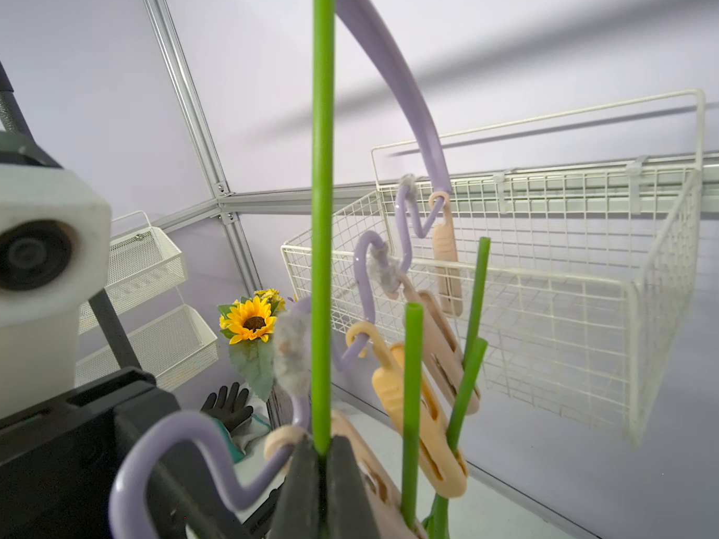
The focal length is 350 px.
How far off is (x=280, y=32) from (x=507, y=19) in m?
0.301

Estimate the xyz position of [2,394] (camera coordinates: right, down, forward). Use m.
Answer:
(-0.104, 0.034, 0.092)

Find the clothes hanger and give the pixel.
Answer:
[410,94]

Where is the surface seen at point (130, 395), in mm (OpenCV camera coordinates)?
(-80, 41, 114)

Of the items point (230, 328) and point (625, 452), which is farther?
point (230, 328)

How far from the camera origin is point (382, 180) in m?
0.435

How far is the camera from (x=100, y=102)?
1.924 feet

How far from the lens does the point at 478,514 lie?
479mm

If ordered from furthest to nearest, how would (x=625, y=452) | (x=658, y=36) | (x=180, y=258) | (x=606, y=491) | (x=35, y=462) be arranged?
1. (x=180, y=258)
2. (x=606, y=491)
3. (x=625, y=452)
4. (x=658, y=36)
5. (x=35, y=462)

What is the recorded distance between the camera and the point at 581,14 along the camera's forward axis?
0.853 ft

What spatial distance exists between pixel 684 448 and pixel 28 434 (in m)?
0.467

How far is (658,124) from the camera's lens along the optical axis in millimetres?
262

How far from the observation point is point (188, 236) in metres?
0.729

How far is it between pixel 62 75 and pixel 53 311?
2.357 ft

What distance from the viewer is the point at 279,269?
0.742 metres

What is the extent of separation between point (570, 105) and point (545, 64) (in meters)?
0.035

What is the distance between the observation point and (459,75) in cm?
32.8

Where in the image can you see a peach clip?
(389,516)

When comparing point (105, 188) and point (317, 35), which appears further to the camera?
point (105, 188)
